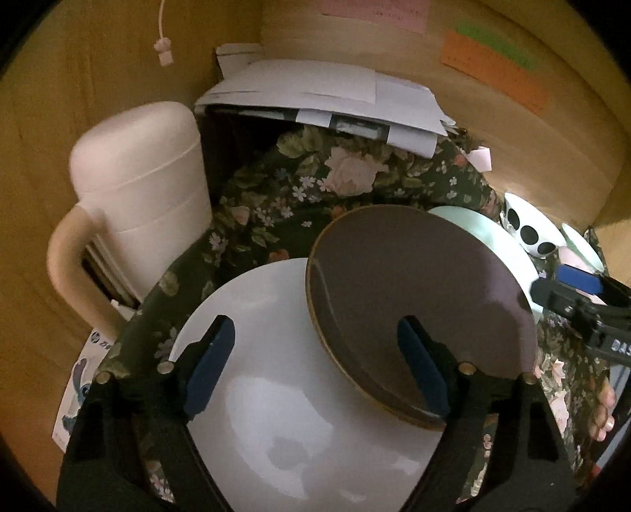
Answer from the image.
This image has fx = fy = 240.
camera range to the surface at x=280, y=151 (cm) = 20
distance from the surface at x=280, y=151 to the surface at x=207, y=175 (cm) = 8
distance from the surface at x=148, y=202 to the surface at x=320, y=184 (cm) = 16
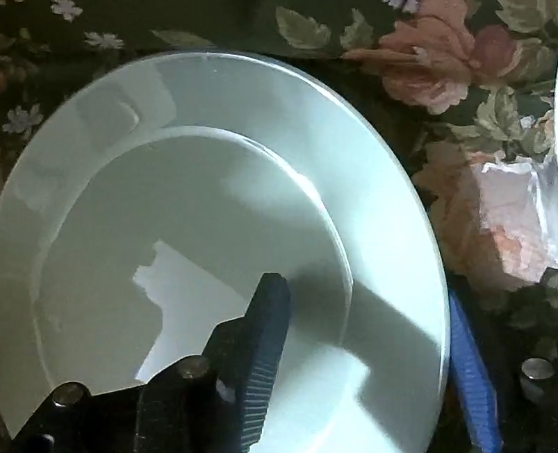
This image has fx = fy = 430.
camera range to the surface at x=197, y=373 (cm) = 8
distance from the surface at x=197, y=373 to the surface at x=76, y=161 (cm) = 12
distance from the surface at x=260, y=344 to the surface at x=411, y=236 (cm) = 5
